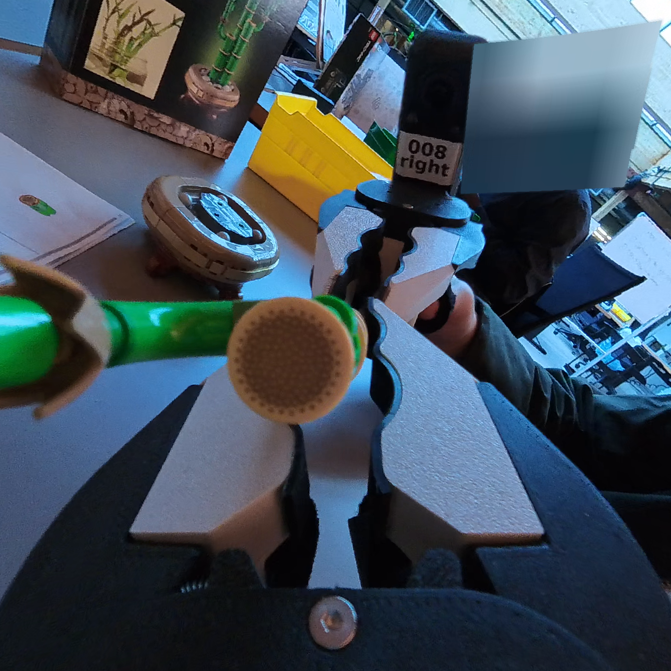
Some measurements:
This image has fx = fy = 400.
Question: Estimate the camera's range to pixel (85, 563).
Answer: 6.1 cm

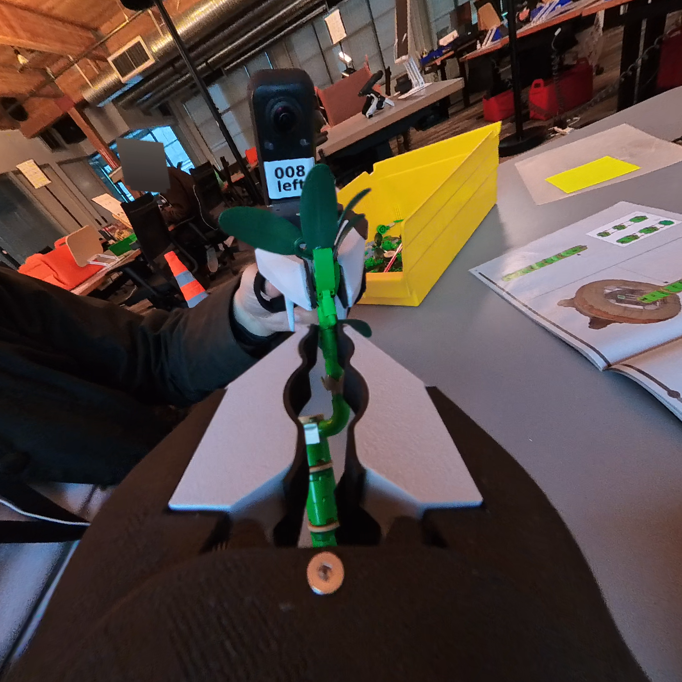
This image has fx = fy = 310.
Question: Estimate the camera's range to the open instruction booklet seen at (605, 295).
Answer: 27.1 cm

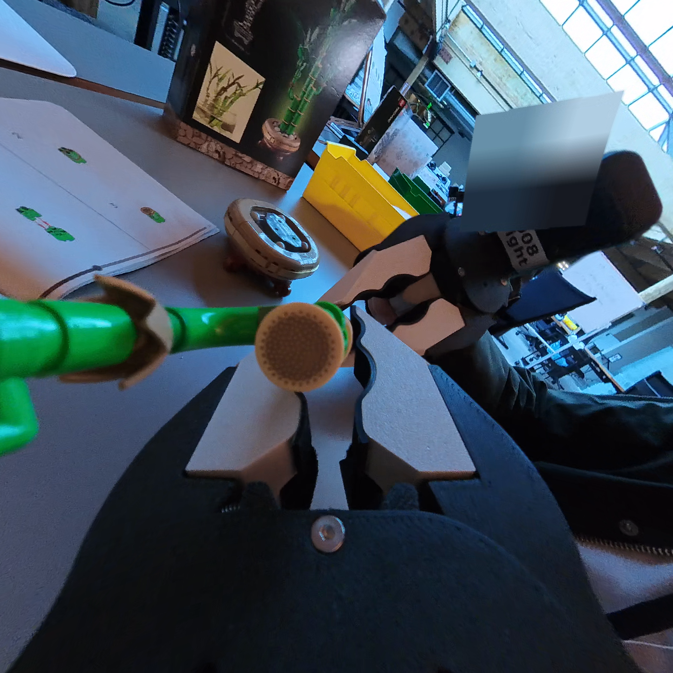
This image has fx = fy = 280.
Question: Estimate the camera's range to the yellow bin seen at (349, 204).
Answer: 52.6 cm

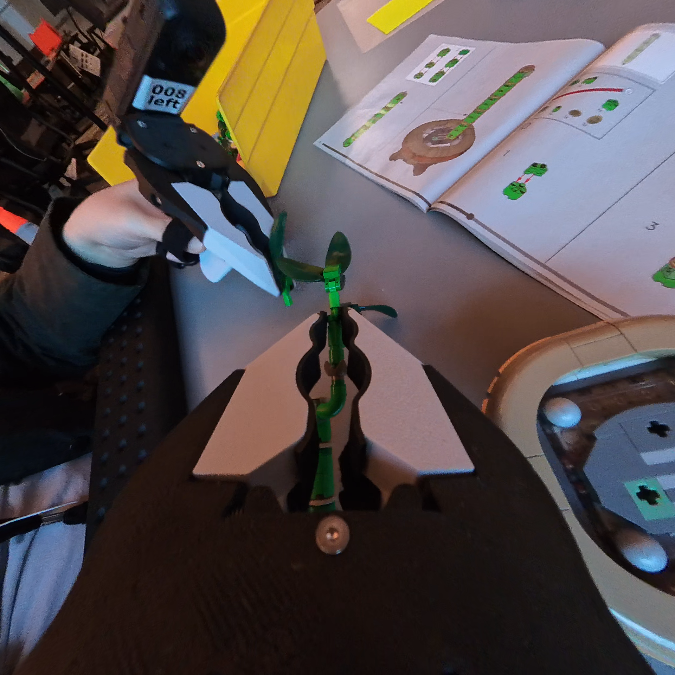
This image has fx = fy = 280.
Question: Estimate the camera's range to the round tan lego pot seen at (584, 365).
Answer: 10.2 cm

